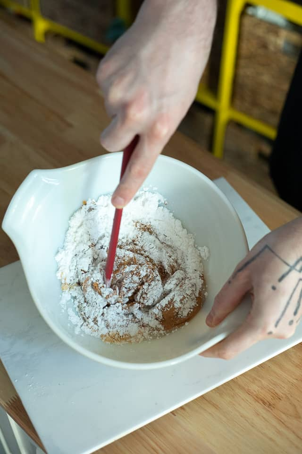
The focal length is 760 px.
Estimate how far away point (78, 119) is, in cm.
102.6
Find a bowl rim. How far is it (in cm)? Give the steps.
Position in the image: (54, 326)
Opposite edges: (87, 159), (145, 369)
Apparent span = √((145 - 87)² + (369 - 159)²) = 218 px
Physical span ≈ 19.8 cm
Distance from the camera = focal length · physical span / apparent span = 760 · 19.8 / 218 = 69.0 cm
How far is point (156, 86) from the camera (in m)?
0.678
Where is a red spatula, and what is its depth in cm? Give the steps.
Position in the image: (117, 218)
Opposite edges: (106, 284), (136, 135)
Apparent span = √((136 - 106)² + (284 - 135)²) = 152 px
Physical span ≈ 14.9 cm
Distance from the camera = focal length · physical span / apparent span = 760 · 14.9 / 152 = 74.5 cm
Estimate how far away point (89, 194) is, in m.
0.846
